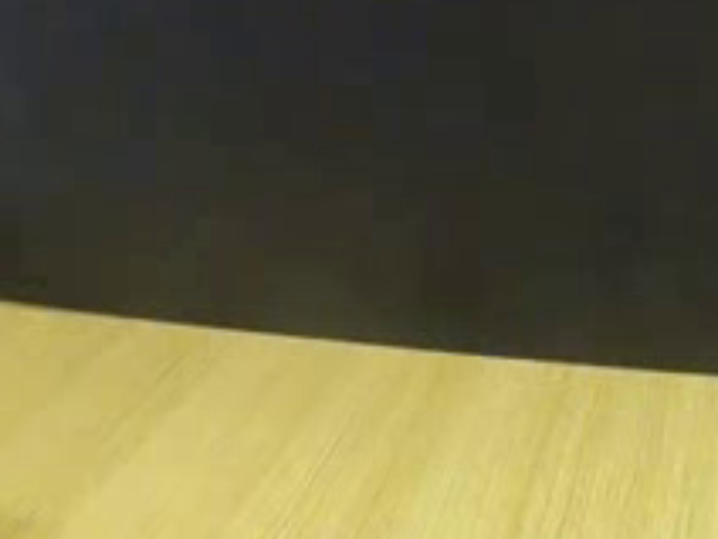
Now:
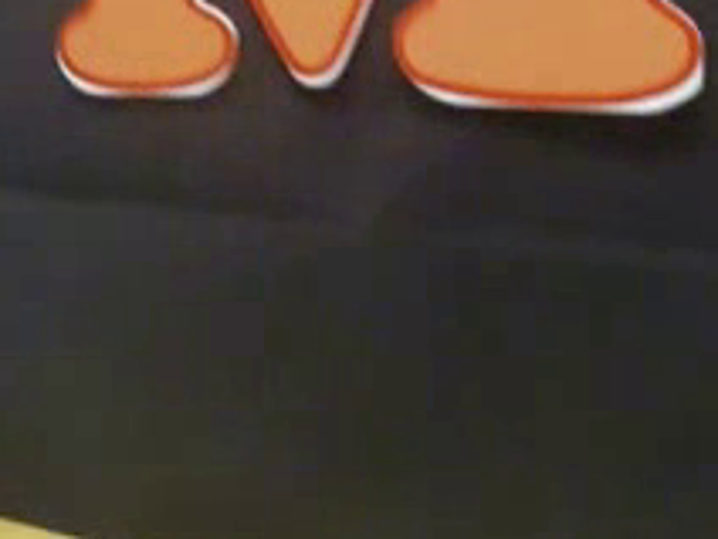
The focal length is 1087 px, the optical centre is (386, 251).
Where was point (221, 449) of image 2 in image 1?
[391, 200]
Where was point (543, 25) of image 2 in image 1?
out of view
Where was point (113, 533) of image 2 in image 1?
[251, 317]
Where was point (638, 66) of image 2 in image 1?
out of view
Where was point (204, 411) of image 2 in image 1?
[371, 158]
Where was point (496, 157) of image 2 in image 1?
out of view
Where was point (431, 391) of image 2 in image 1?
[655, 110]
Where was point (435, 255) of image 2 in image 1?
out of view
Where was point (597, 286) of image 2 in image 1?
out of view
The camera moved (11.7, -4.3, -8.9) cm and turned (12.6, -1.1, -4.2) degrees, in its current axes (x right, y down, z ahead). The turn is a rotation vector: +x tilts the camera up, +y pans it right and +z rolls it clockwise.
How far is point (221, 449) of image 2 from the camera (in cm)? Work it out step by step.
Match in image 1: (391, 200)
Lens distortion: too large to triangulate
Depth ≈ 68.2 cm
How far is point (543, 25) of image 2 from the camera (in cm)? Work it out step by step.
Match in image 1: out of view, so can't triangulate
Depth ≈ 50.6 cm
